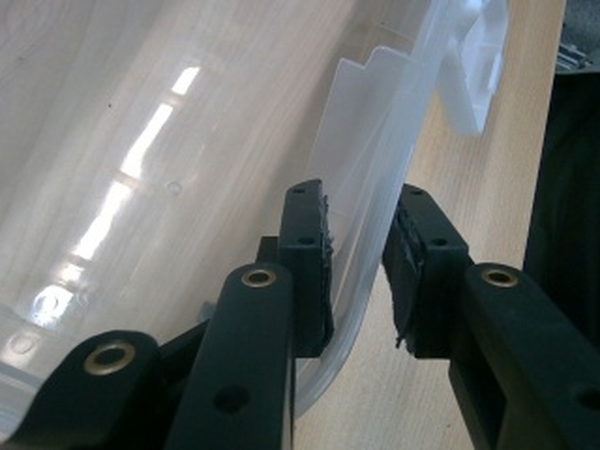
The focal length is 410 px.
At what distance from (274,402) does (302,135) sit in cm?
16.7

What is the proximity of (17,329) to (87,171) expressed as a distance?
69 millimetres

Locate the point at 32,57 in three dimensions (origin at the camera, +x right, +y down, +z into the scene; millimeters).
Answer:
(-126, -80, 200)

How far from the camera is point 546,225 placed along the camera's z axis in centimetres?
23.4

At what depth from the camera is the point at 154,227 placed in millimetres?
179

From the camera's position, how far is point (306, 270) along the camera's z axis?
0.268ft

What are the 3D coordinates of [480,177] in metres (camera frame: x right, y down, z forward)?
(0.096, -0.025, 0.210)

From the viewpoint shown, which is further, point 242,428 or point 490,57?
point 490,57

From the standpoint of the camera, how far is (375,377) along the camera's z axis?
0.170 m

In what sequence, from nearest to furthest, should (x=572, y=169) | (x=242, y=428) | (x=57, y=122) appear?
(x=242, y=428) < (x=57, y=122) < (x=572, y=169)

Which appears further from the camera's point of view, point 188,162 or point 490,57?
point 188,162

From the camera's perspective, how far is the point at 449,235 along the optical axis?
3.28 inches

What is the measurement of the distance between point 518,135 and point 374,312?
13.5cm

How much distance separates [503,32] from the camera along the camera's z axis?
168 millimetres

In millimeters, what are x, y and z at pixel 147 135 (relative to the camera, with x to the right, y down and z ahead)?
(-71, -41, 193)

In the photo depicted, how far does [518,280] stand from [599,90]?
0.295m

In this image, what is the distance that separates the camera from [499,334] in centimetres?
5.9

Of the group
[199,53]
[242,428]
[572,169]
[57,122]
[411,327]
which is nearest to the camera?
[242,428]

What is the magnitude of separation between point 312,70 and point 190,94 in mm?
65

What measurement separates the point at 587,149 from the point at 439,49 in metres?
0.204

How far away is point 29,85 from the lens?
19.5cm

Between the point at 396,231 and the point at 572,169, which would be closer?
the point at 396,231

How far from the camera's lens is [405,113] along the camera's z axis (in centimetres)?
8.9
